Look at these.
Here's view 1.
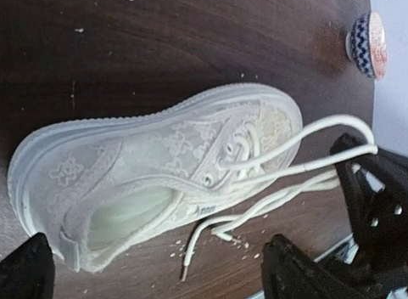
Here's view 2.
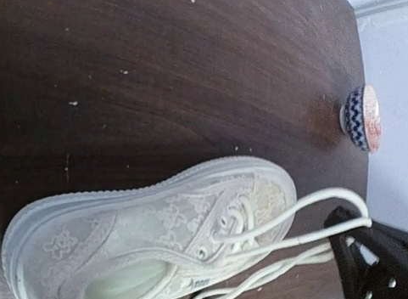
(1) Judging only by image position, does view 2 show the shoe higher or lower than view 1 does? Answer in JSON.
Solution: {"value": "lower"}
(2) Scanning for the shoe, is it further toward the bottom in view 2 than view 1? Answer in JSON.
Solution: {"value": "yes"}
